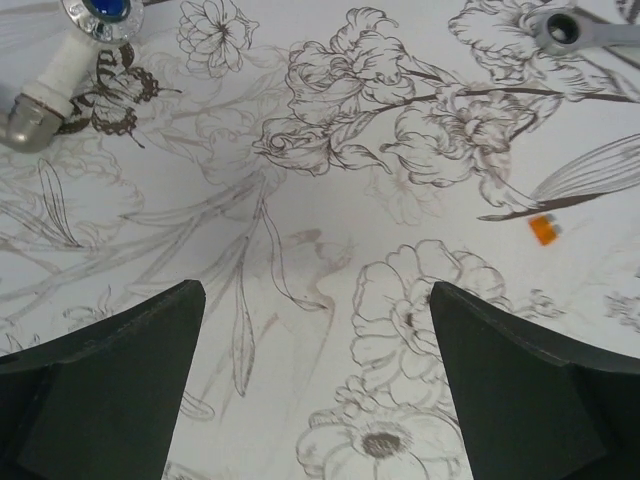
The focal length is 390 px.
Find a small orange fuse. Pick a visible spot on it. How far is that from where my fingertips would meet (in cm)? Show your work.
Where the fingertips would meet: pixel (303, 288), depth ≈ 15.0 cm
Small orange fuse: pixel (543, 225), depth ≈ 26.9 cm
Ahead = object depth - fingertip depth = 26.9 - 15.0 = 11.9 cm
Right of the fingertips ≈ 16.0 cm
Down from the fingertips ≈ -2.9 cm
Distance = √(ahead² + right² + down²) = √(11.9² + 16.0² + (-2.9)²) = 20.1 cm
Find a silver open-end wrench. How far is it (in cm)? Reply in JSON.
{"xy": [565, 32], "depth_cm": 29.0}
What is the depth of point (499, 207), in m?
0.27
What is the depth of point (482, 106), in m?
0.28
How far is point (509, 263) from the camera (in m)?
0.26
